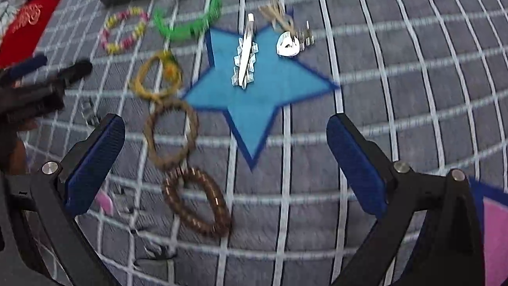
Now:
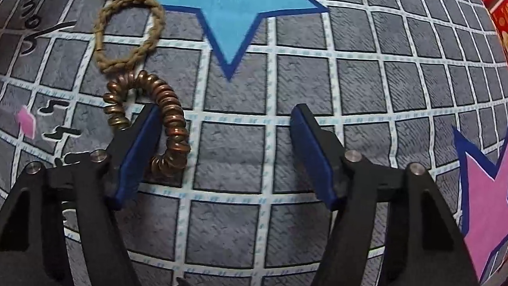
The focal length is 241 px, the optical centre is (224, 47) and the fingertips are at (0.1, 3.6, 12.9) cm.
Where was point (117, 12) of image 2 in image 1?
[161, 114]
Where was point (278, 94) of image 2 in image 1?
[291, 178]
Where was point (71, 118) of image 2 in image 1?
[139, 200]
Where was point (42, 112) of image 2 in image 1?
[116, 194]
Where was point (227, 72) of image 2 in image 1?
[250, 163]
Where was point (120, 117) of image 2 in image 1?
[174, 198]
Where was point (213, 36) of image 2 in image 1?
[238, 133]
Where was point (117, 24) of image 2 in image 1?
[162, 124]
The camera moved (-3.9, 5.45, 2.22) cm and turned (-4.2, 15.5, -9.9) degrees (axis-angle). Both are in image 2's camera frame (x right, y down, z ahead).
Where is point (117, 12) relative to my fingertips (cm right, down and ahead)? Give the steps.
In image 1: (161, 114)
Lens distortion: too large to triangulate
Estimated depth ~ 15.7 cm
Right of the camera ~ -7.5 cm
Down from the camera ~ -2.5 cm
From the fingertips = (right, down, depth) - fingertips = (-7.5, -2.5, 15.7) - (0.1, 3.6, 12.9) = (-7.6, -6.1, 2.8) cm
Between the fingers? no
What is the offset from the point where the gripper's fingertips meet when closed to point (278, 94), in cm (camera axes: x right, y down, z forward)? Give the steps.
In image 1: (291, 178)
Lens distortion: too large to triangulate
Estimated depth ~ 12.9 cm
Right of the camera = (x - centre x) * depth / focal length = (278 - 224) * 12.9 / 241 = 2.9 cm
Down from the camera = (y - centre y) * depth / focal length = (94 - 47) * 12.9 / 241 = 2.5 cm
From the fingertips = (right, down, depth) - fingertips = (2.9, 2.5, 12.9) - (0.1, 3.6, 12.9) = (2.8, -1.1, 0.0) cm
Between the fingers? maybe
